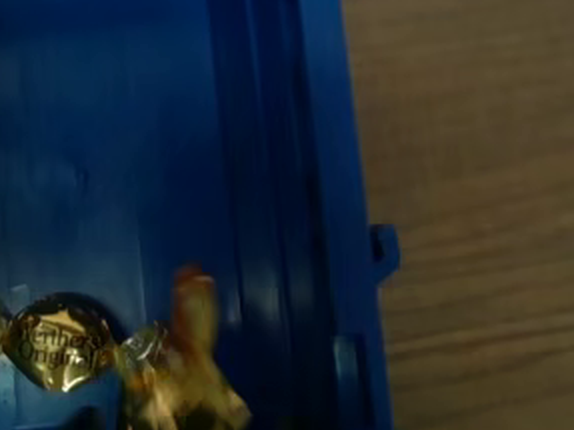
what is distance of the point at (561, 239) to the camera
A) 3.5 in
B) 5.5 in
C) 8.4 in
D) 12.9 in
C
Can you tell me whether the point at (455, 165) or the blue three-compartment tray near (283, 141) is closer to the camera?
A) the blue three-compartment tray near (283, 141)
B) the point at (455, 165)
A
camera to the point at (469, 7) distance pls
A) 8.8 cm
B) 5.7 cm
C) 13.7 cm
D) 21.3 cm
D
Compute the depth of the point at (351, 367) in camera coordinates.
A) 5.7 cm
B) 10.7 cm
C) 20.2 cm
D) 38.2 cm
B
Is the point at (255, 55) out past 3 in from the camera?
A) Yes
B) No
A
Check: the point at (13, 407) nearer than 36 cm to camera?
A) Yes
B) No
A
